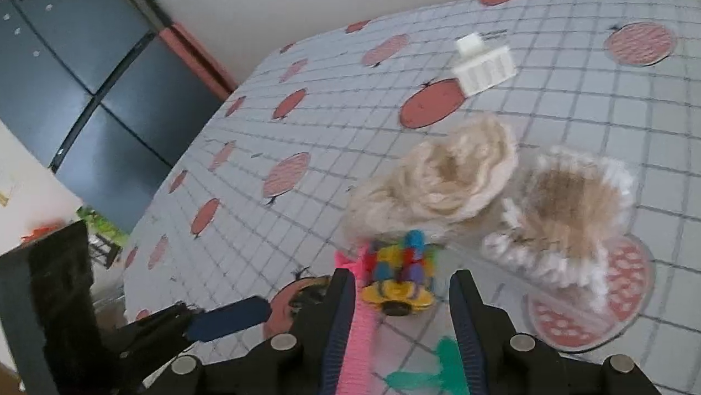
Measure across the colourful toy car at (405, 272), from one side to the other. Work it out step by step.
Physical size ≈ 3.5 cm
Edges: (369, 273), (433, 272)
Size in the image = √((433 - 369)² + (273 - 272)²) = 64 px
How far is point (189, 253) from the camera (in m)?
0.39
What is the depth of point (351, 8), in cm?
62.2
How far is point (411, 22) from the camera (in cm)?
46.7
